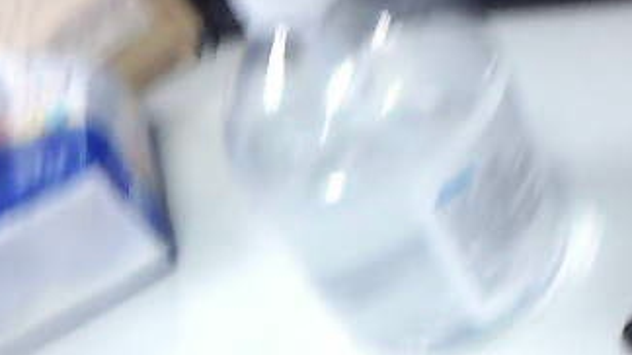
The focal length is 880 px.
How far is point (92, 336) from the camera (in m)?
0.364
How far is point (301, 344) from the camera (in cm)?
30.5
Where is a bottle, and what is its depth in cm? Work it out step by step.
Location: (377, 137)
Edges: (230, 150), (473, 18)
Span in pixels = √((473 - 230)² + (150 - 18)²) = 277 px
True span ≈ 7.6 cm
Depth = focal length × true span / span in pixels = 880 × 7.6 / 277 = 24.1 cm
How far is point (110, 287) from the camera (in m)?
0.368
